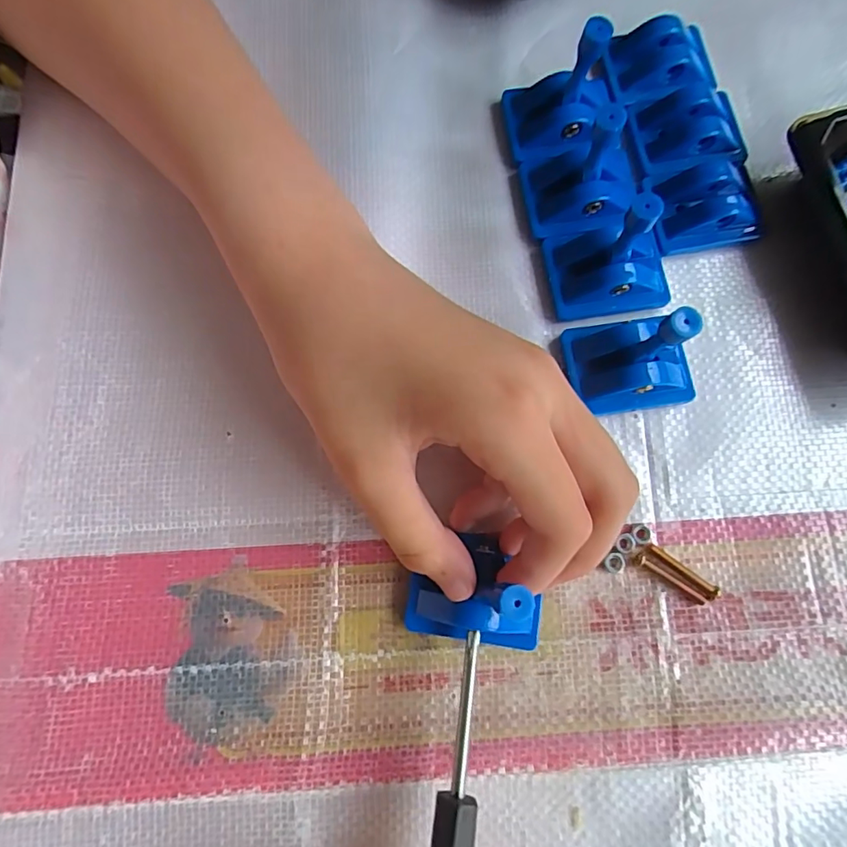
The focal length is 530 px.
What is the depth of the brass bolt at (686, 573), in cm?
18.1
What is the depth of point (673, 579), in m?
0.178
